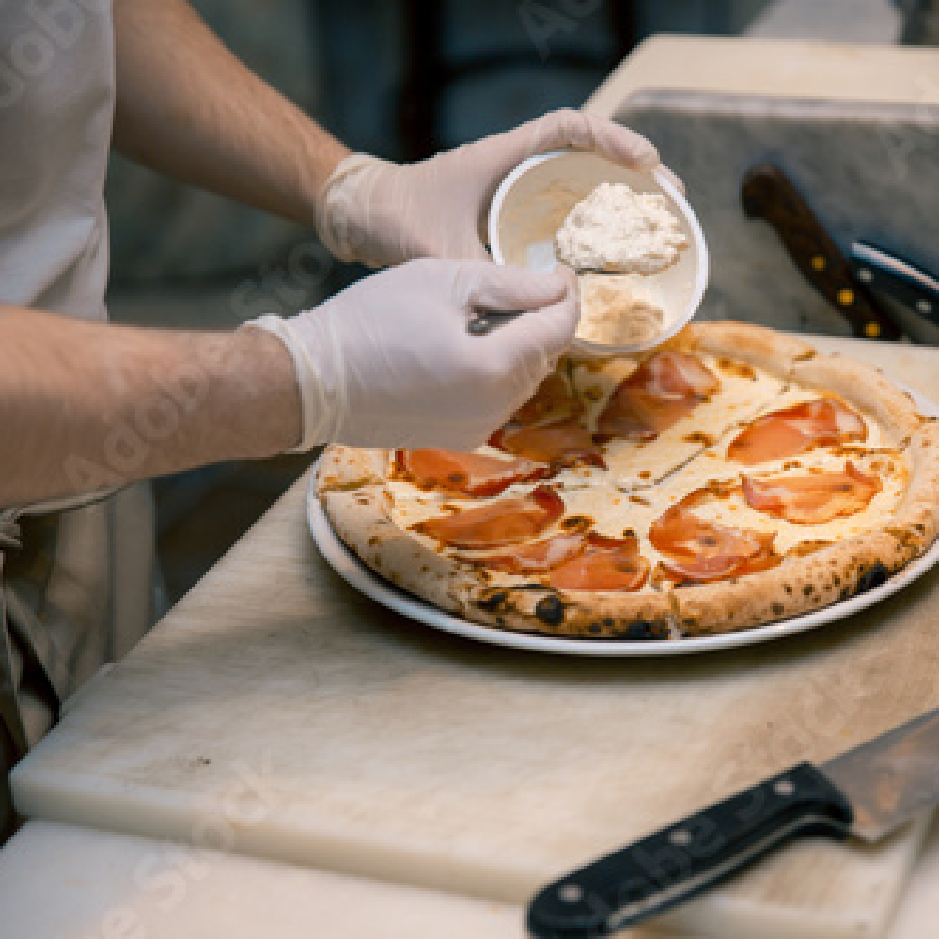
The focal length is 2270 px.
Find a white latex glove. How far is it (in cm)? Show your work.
Location: (452, 190)
Edge pixels: (320, 232), (641, 136)
Size in the image = √((641 - 320)² + (232 - 136)²) = 335 px
True size ≈ 18.3 cm
Distance = focal length × true size / size in the image = 2270 × 18.3 / 335 = 124.0 cm
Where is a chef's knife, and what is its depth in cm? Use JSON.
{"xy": [861, 779], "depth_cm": 95.1}
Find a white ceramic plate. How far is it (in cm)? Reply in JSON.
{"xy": [649, 647], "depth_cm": 103.9}
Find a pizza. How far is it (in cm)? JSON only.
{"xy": [661, 492], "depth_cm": 118.8}
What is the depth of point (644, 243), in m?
1.18
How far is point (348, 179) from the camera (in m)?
1.27
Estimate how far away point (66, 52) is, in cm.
114.0
